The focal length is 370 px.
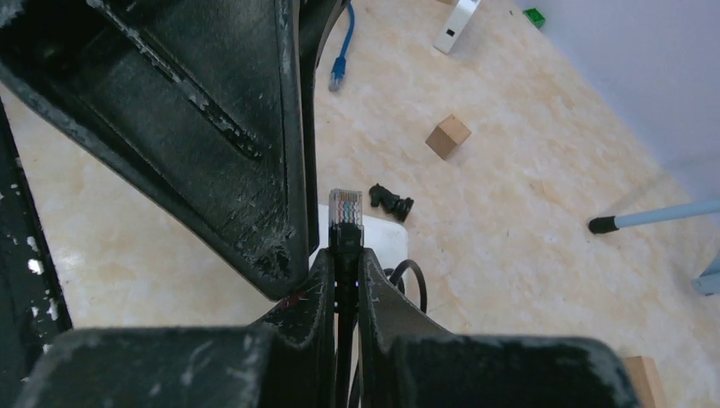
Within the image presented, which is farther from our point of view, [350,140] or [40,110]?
[350,140]

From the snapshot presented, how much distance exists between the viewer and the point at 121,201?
0.273 meters

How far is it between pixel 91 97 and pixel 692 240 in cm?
63.9

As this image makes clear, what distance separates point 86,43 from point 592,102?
64.6cm

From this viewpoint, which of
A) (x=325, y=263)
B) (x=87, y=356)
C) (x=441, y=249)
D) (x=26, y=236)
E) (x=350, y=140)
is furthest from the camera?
(x=350, y=140)

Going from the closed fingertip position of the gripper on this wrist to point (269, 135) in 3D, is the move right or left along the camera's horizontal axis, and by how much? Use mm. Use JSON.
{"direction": "left", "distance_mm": 18}

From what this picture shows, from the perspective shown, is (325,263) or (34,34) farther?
(325,263)

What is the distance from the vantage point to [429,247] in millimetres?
340

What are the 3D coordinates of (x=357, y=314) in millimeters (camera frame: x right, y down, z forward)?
(-1, 34, 116)

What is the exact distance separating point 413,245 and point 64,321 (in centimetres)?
26.2

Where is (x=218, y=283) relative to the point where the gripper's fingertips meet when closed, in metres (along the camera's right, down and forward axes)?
(-0.100, 0.036, 0.119)

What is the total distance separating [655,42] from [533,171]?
304 millimetres

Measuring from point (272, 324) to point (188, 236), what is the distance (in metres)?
0.230

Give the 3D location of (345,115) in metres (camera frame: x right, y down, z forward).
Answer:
(-0.015, -0.096, 0.385)

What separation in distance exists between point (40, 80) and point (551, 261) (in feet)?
1.355

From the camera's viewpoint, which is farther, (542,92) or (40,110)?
(542,92)

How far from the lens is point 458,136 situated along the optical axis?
379 millimetres

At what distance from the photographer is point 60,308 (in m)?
0.231

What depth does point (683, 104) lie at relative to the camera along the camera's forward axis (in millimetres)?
523

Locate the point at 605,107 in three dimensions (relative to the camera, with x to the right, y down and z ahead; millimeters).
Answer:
(381, -154, 564)

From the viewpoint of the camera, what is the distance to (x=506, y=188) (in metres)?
0.410

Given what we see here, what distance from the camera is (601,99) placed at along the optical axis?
571 millimetres

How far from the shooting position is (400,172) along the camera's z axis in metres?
0.372

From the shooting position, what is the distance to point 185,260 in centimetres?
26.8

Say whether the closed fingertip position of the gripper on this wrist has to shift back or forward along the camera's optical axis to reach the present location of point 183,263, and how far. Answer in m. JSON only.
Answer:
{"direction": "forward", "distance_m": 0.118}

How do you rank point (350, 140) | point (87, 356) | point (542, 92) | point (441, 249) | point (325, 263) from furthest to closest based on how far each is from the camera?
point (542, 92) > point (350, 140) > point (441, 249) > point (325, 263) > point (87, 356)

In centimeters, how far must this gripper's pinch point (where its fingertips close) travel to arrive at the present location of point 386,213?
19.6
